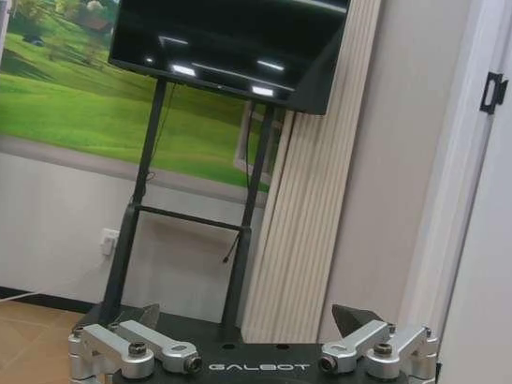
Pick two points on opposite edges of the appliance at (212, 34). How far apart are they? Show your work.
Physical size ≈ 93.5 cm
Edge pixels: (118, 17), (336, 58)
Apparent size = √((336 − 118)² + (58 − 17)²) = 222 px
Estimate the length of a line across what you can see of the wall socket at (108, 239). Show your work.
Physical size ≈ 12.6 cm
Edge pixels: (104, 255), (111, 229)
Apparent size = √((111 − 104)² + (255 − 229)²) = 27 px
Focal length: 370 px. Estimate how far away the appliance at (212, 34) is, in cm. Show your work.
Distance = focal length × physical size / apparent size = 370 × 93.5 / 222 = 155.8 cm
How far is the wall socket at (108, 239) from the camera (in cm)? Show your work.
Distance = focal length × physical size / apparent size = 370 × 12.6 / 27 = 172.7 cm
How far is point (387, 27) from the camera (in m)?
1.726
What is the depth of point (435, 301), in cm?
116.0
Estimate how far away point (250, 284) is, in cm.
174.0
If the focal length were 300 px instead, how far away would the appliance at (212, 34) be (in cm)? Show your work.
Distance = focal length × physical size / apparent size = 300 × 93.5 / 222 = 126.4 cm
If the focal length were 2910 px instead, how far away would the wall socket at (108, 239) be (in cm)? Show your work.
Distance = focal length × physical size / apparent size = 2910 × 12.6 / 27 = 1358.0 cm
